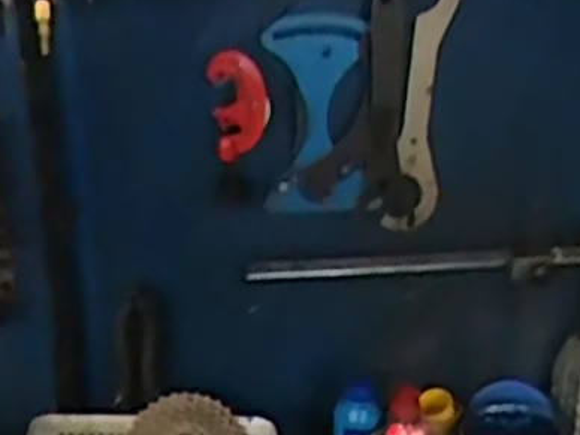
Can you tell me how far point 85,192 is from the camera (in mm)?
978

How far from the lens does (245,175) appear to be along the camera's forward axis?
100.5 centimetres

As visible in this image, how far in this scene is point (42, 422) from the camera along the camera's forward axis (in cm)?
102.5

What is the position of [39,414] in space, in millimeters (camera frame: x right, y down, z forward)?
(-251, 197, 1029)

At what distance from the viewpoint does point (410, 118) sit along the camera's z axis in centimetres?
99.6

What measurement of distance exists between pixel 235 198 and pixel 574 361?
15.45 inches

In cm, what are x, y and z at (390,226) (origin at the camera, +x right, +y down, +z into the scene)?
(10.3, 0.9, 105.2)

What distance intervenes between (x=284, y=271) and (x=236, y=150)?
14.8 centimetres

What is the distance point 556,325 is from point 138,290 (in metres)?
0.436

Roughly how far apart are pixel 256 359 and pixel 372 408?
0.425 ft

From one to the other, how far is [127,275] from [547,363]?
46.3cm

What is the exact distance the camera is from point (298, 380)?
3.544 feet

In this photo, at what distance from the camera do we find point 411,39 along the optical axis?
3.250ft

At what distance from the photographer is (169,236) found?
100.5cm

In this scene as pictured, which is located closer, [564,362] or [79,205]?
[79,205]

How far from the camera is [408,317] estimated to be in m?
1.097

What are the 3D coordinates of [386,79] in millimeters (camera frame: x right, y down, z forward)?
(92, -132, 991)

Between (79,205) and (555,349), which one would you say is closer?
(79,205)

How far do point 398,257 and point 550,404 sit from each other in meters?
0.230

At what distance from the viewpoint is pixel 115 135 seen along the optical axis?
96.3cm
